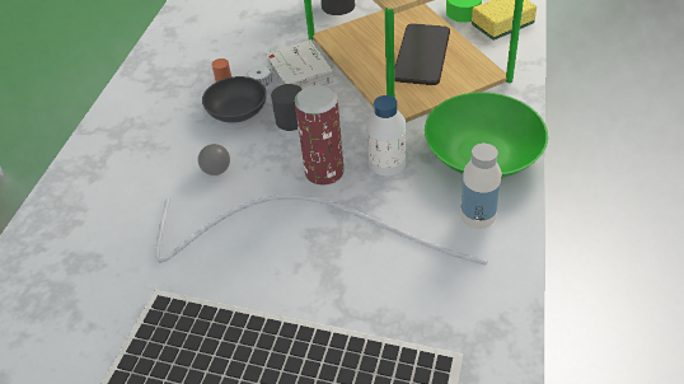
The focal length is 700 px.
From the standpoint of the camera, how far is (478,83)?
105.6 cm

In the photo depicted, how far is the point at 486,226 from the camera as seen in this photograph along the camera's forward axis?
0.874 metres

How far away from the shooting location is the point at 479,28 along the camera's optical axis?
116.0 centimetres

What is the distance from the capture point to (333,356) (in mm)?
750

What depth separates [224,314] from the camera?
0.796 m

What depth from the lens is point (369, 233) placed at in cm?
88.2

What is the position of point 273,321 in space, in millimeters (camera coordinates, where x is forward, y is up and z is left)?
(785, -141, 74)

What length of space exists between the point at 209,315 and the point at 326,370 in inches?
5.88

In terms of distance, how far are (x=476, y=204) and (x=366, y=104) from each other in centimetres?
28.2

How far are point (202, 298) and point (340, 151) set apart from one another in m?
0.249

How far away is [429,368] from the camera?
0.736 meters

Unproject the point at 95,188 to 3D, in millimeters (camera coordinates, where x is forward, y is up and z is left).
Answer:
(967, 5, 329)

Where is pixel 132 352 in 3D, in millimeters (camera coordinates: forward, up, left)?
(772, -170, 221)

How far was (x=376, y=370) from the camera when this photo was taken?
29.09 inches

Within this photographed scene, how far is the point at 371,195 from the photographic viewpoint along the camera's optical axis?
92.5 centimetres
